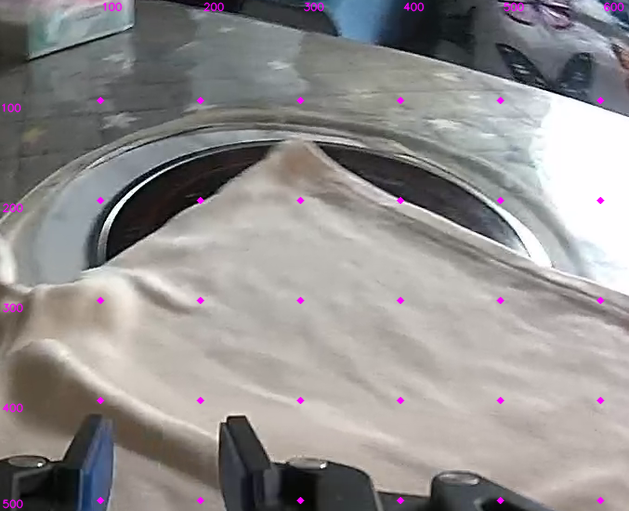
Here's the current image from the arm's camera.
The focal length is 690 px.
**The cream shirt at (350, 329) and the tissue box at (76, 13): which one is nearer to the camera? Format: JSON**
{"value": "cream shirt"}

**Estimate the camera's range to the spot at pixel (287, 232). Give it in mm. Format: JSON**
{"value_mm": 362}

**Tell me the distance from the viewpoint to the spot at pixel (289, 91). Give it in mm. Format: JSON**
{"value_mm": 535}

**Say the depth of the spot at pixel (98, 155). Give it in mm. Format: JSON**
{"value_mm": 413}

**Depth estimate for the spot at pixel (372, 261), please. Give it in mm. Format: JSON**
{"value_mm": 348}

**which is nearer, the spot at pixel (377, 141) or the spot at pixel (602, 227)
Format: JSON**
{"value": "spot at pixel (602, 227)"}

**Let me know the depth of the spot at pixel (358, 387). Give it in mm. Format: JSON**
{"value_mm": 272}

